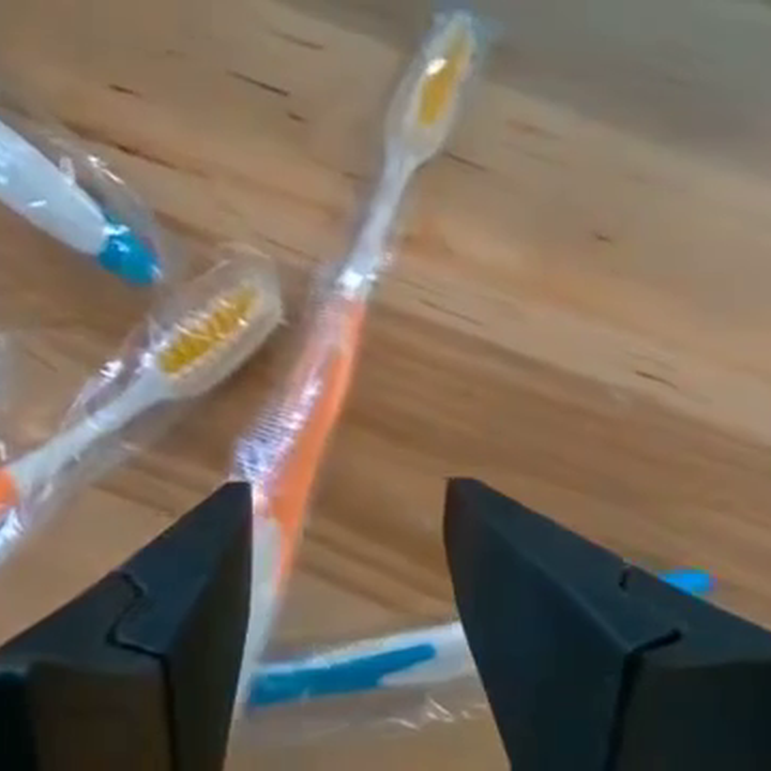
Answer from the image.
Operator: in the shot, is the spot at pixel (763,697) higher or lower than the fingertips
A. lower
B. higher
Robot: A. lower
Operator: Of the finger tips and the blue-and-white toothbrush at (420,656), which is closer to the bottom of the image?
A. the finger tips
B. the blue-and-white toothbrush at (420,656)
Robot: B. the blue-and-white toothbrush at (420,656)
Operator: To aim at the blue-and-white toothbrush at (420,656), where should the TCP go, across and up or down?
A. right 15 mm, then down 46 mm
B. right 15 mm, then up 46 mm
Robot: A. right 15 mm, then down 46 mm
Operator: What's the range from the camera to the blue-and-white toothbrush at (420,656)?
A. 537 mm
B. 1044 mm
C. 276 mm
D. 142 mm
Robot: D. 142 mm
